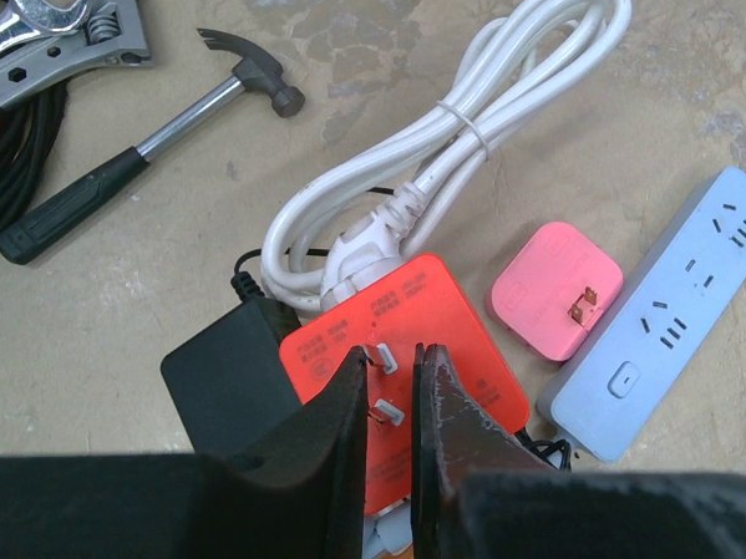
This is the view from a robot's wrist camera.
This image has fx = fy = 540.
> To approach the black adapter at (222, 371) from the side away from the red adapter at (442, 323), do I come in from the left or right, in the camera view?
A. left
B. right
A
> In a mirrored copy of this image, which would be further right, the red adapter at (442, 323) or the pink square adapter at (556, 291)?
A. the red adapter
B. the pink square adapter
A
> Measured horizontally, which side edge of the photo is a shorter distance from the blue socket strip: right or left?
A. left
B. right
B
> A cursor meant for the blue socket strip was placed on the black adapter at (222, 371) by mistake. Which direction, as seen in this photo, corrects it: right or left?
A. right
B. left
A
